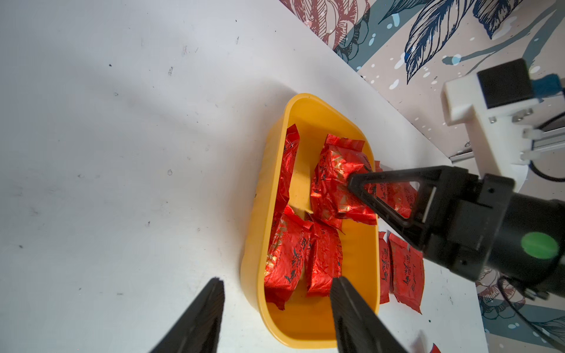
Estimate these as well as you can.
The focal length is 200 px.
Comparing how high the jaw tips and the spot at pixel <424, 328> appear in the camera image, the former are higher.
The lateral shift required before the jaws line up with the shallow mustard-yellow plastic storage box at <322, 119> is 2.4 inches right.
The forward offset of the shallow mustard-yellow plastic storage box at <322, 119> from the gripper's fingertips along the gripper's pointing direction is 8.5 inches.
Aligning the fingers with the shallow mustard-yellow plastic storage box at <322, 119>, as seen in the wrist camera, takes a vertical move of 1.0 inches up.
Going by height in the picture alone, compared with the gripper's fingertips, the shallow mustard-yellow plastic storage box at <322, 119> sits higher.
